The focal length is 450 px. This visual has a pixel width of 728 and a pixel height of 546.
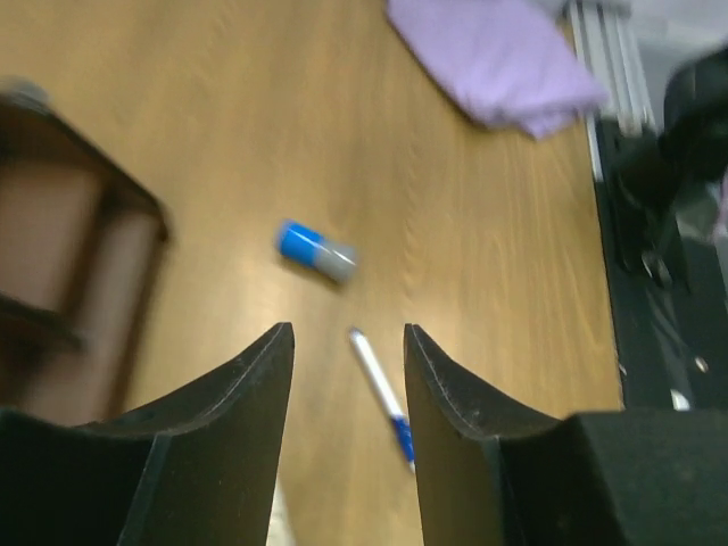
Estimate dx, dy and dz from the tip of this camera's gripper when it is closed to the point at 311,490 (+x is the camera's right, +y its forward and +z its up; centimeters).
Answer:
(-3.0, 14.1, -12.0)

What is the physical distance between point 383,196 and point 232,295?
154mm

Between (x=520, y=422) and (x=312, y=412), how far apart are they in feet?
0.843

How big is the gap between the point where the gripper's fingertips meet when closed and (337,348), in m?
0.184

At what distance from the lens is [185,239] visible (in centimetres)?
33.7

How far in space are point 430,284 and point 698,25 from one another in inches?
22.31

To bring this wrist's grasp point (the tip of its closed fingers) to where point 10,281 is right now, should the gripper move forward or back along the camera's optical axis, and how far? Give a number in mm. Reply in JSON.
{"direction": "forward", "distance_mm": 75}

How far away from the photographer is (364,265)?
36.0 cm

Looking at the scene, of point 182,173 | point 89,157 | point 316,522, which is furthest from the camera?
point 182,173

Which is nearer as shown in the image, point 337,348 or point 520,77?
point 337,348

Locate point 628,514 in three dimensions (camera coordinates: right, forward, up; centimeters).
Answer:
(1.7, 2.9, -1.6)

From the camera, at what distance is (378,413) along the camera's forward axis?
31.8 centimetres

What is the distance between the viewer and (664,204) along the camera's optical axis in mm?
410

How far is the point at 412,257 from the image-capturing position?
37.2 centimetres

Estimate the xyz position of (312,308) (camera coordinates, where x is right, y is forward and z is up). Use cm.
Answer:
(-4.1, 33.7, -2.3)

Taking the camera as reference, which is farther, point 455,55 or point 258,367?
point 455,55

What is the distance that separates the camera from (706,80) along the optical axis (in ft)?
1.074

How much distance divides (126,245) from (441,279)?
0.770 feet

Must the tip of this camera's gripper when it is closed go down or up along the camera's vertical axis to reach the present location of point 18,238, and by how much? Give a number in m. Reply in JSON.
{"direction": "up", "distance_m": 0.040}

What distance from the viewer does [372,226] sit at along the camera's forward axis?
0.375 meters

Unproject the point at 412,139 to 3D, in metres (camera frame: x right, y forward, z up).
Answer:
(0.043, 0.420, 0.131)

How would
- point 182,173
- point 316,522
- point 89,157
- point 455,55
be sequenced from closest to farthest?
point 89,157 < point 316,522 < point 182,173 < point 455,55

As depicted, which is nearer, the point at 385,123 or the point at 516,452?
the point at 516,452

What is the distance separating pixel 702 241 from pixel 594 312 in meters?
0.164

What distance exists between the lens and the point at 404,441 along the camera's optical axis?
1.013 feet

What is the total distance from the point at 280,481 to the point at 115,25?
1.365 ft

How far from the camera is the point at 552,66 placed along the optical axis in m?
0.468
